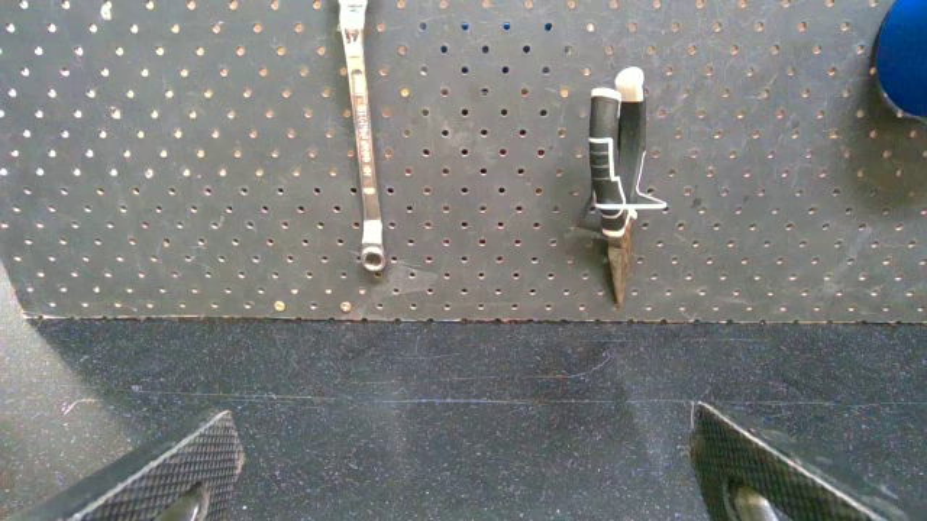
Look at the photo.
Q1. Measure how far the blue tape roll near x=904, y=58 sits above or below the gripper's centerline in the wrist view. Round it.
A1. 2 inches up.

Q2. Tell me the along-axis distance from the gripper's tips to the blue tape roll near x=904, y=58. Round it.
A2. Approx. 10 inches.

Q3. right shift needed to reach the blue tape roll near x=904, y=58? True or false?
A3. True.

